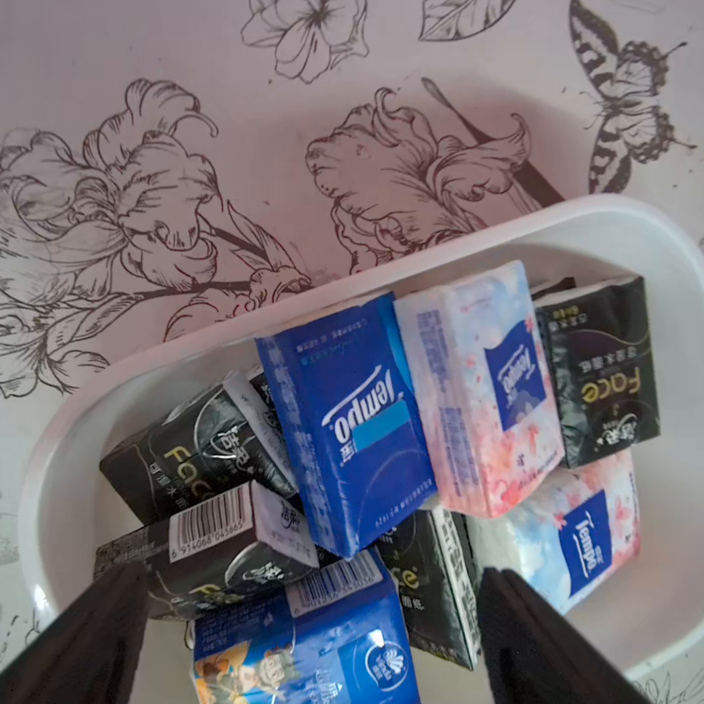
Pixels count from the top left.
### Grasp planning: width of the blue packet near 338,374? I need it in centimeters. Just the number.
4.7

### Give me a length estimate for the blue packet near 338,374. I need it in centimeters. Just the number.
6.9

